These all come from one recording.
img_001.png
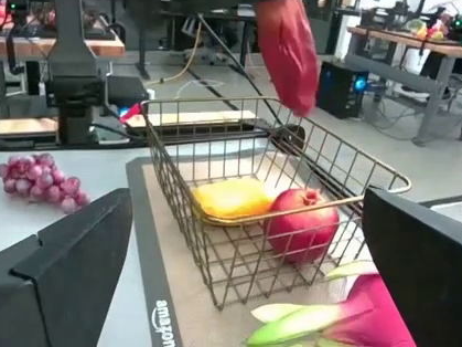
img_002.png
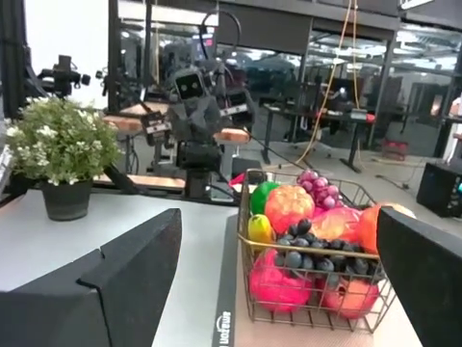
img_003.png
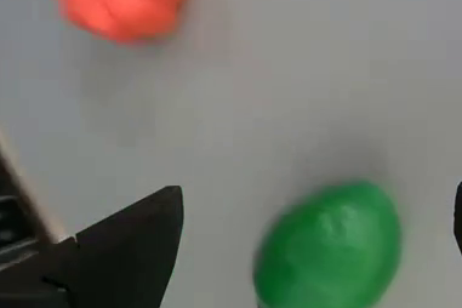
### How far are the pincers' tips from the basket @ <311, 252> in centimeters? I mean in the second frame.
24.0 centimeters

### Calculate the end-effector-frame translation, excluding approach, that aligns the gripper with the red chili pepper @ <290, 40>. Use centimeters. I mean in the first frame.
4.2 centimeters to the right, 3.4 centimeters up

